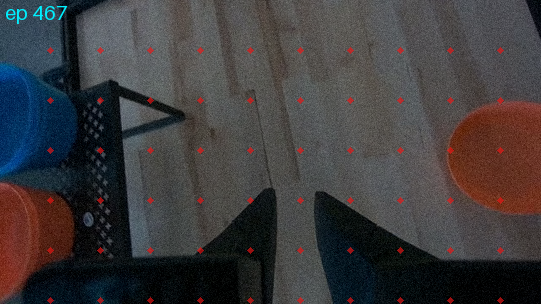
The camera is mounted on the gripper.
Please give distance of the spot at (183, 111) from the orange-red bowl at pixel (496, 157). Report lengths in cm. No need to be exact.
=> 45 cm
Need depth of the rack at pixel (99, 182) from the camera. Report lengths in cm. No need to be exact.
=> 30 cm
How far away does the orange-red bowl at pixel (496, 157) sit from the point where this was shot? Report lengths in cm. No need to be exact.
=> 32 cm
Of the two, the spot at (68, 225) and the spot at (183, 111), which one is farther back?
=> The spot at (183, 111)
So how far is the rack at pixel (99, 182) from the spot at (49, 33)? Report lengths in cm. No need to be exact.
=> 48 cm
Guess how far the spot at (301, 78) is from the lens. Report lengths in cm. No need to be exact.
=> 41 cm
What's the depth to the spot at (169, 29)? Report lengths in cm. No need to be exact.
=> 49 cm
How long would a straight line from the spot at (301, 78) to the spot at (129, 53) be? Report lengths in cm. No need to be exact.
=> 34 cm
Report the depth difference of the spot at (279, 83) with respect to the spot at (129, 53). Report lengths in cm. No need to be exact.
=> -10 cm
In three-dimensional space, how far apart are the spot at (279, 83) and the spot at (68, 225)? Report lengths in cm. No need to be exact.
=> 32 cm
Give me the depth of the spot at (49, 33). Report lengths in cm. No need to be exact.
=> 57 cm
